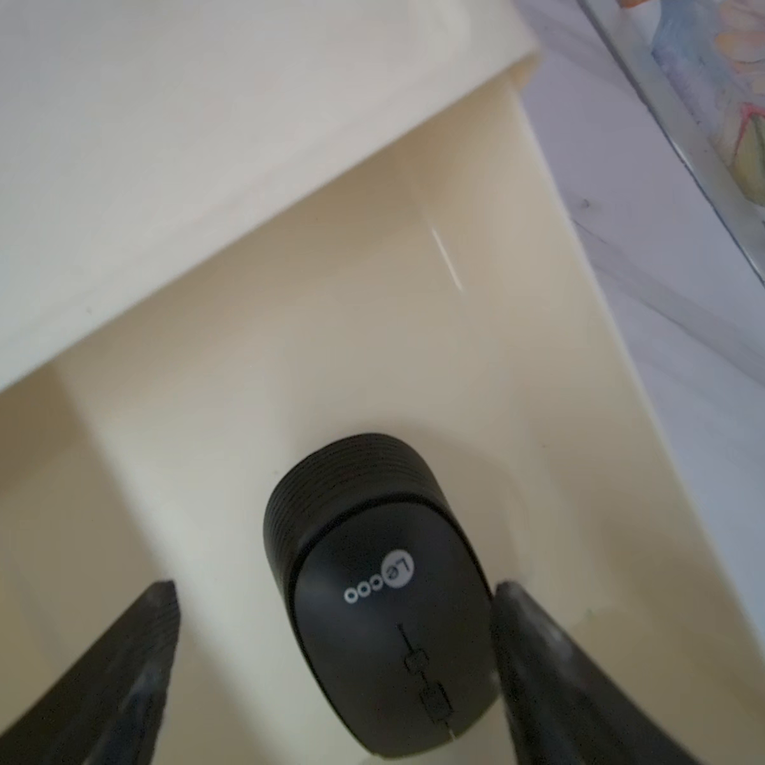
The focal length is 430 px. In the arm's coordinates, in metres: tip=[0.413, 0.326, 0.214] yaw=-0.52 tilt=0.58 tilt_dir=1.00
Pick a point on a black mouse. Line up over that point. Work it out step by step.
Black mouse: pixel (373, 561)
Spot straight below the gripper: (332, 578)
Offset right in the image ≈ 0.011 m
Offset up in the image ≈ 0.004 m
Image right, in the arm's axes = (cos(yaw), sin(yaw)) = (cos(-0.52), sin(-0.52)) = (0.868, -0.497)
Image up, in the arm's axes = (-sin(yaw), cos(yaw)) = (0.497, 0.868)
Move = offset right * image right + offset up * image up = 0.011 * (0.868, -0.497) + 0.004 * (0.497, 0.868) = (0.012, -0.002) m
Target = tip + move = (0.413, 0.326) + (0.012, -0.002) = (0.425, 0.324) m
Distance to move = sqrt(0.012^2 + (-0.002)^2) = 0.012 m
Lined up to begin with (within 0.02 m)? 0.012 < 0.02, so yes
